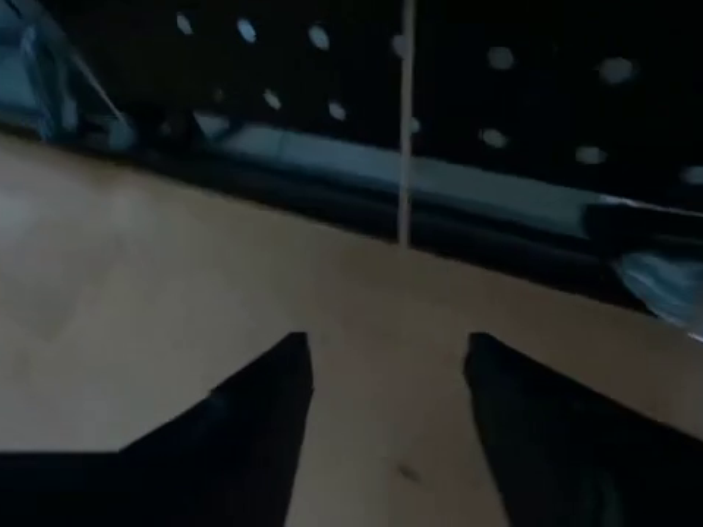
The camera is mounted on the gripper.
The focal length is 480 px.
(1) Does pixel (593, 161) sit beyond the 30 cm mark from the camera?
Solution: No.
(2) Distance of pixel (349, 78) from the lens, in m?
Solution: About 0.183 m.
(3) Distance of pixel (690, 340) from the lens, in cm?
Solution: About 17.6 cm.
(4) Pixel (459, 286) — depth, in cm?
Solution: About 20.7 cm.
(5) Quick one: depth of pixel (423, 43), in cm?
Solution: About 15.5 cm.
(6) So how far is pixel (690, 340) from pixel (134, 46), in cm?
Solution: About 26.9 cm.
